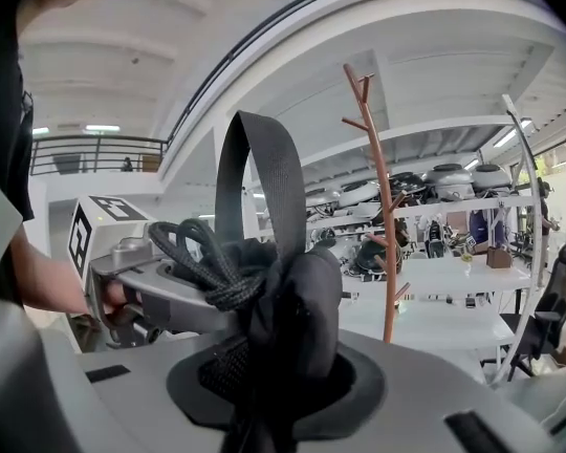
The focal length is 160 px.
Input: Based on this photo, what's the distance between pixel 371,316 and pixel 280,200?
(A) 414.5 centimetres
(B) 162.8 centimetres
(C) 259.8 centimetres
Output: (B) 162.8 centimetres
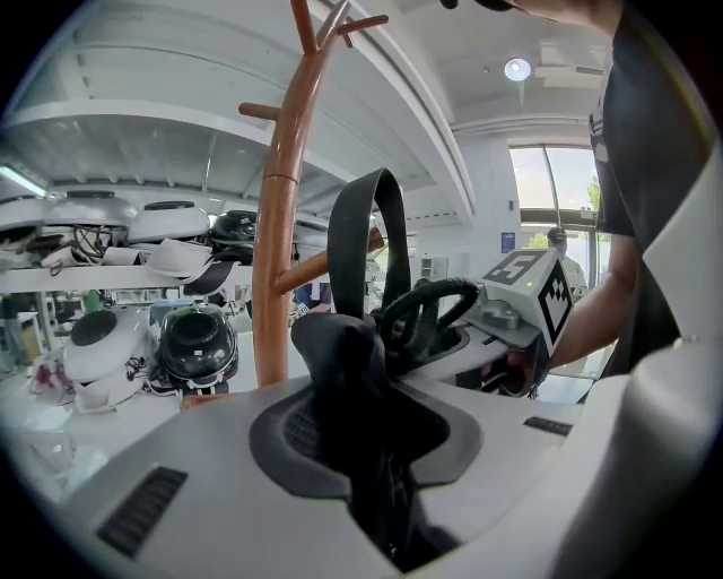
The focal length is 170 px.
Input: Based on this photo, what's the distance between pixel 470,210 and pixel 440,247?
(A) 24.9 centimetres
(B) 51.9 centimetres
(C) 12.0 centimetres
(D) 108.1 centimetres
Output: (D) 108.1 centimetres
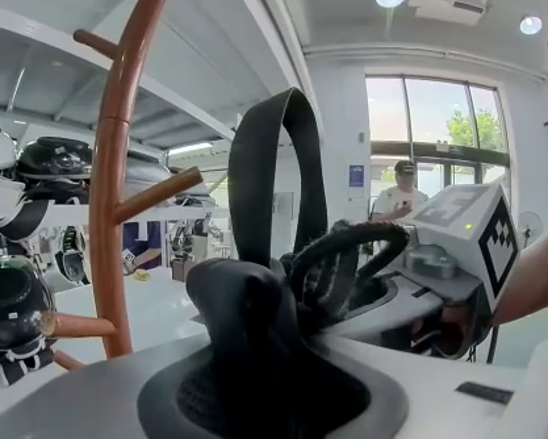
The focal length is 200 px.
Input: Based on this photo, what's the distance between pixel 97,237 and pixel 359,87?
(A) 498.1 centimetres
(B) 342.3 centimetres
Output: (A) 498.1 centimetres
